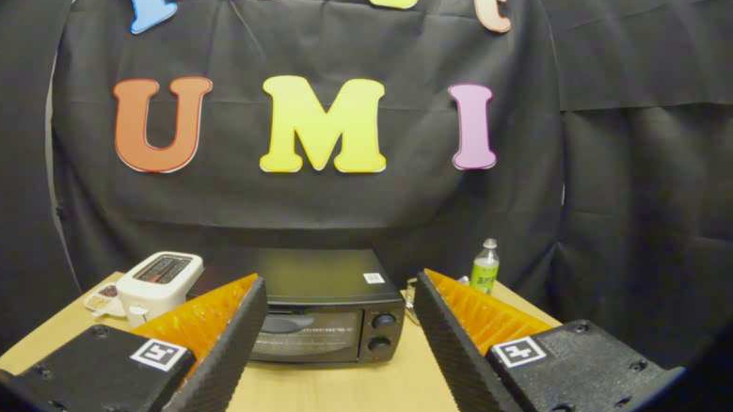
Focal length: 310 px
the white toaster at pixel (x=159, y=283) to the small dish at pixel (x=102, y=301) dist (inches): 11.5
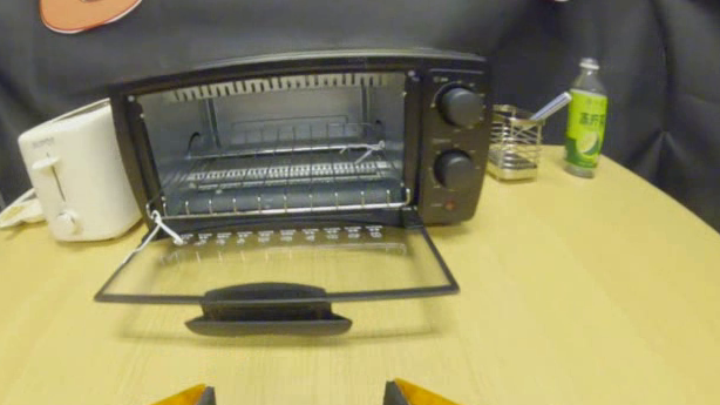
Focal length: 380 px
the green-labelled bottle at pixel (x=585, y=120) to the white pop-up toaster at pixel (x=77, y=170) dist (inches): 25.6
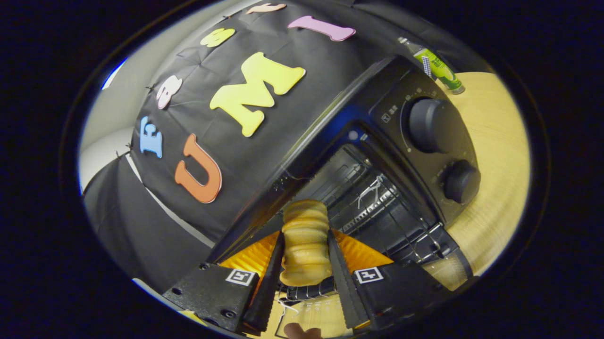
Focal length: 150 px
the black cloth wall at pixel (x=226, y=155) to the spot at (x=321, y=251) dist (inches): 22.0
